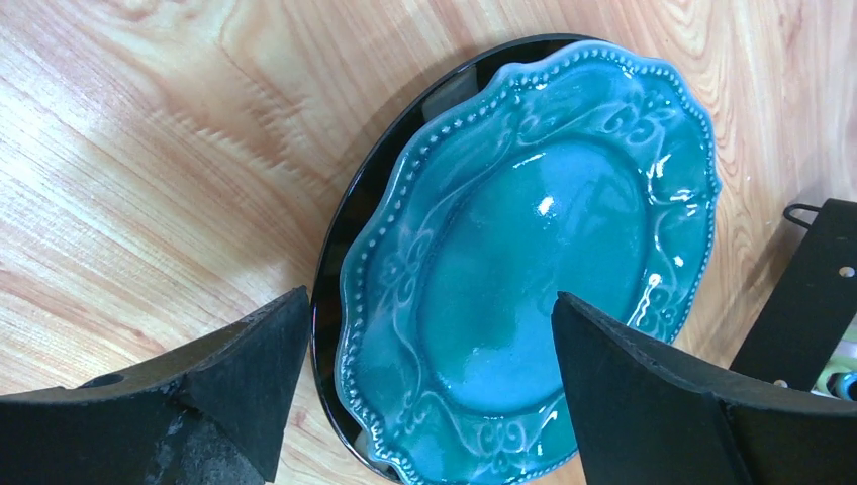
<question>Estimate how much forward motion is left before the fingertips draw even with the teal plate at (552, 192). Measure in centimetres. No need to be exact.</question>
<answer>6 centimetres</answer>
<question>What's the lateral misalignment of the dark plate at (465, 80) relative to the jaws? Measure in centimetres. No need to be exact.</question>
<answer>1 centimetre right</answer>
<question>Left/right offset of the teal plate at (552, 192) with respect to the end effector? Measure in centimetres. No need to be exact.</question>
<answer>5 centimetres right</answer>
